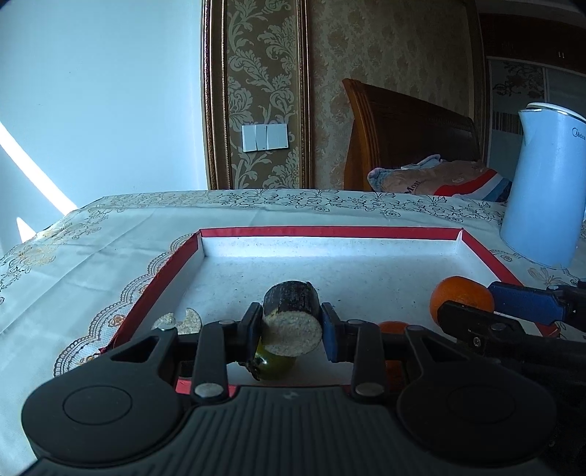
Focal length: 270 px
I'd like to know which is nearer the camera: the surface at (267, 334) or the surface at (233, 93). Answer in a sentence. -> The nearer one is the surface at (267, 334).
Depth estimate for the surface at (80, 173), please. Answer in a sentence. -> Its depth is about 62.4cm.
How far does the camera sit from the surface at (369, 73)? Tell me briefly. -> 110.7cm, roughly.
